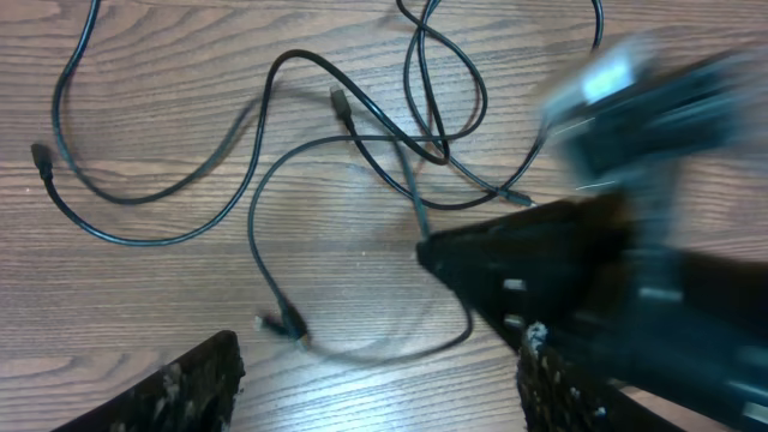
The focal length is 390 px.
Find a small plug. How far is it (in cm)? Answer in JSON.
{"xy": [41, 151], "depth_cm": 30.9}
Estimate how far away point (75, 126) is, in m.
0.311
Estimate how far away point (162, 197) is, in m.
0.322
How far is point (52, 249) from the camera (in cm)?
31.6
